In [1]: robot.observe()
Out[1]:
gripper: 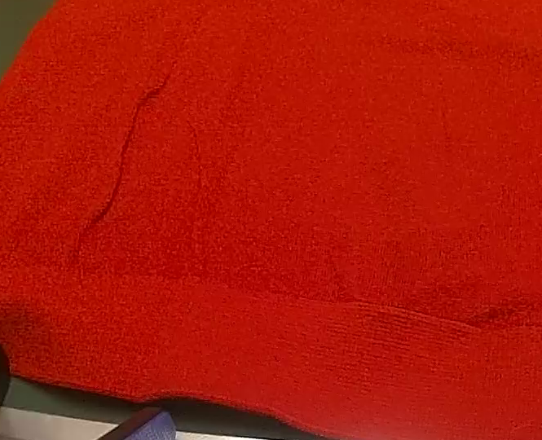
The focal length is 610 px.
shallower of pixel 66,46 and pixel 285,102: Pixel 285,102.
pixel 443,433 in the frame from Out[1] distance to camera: 15.3 cm.
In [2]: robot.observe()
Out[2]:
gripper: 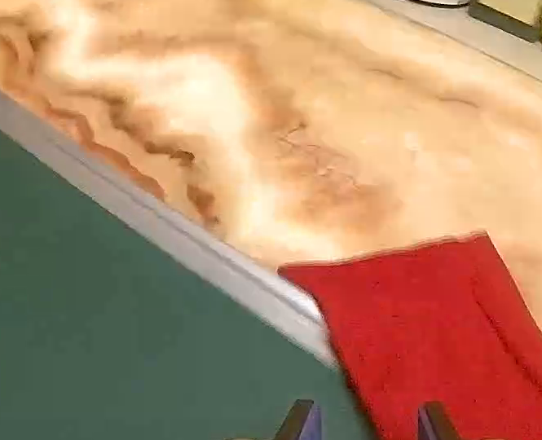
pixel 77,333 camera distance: 22.5 cm.
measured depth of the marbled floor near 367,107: 36.0 cm.
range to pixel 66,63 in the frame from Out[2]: 39.2 cm.
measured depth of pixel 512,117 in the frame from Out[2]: 36.9 cm.
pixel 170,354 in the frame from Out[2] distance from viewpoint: 22.1 cm.
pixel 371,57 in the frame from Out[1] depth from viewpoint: 27.2 cm.
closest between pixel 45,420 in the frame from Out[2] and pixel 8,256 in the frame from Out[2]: Pixel 45,420 in the frame from Out[2].
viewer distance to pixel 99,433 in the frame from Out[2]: 19.6 cm.
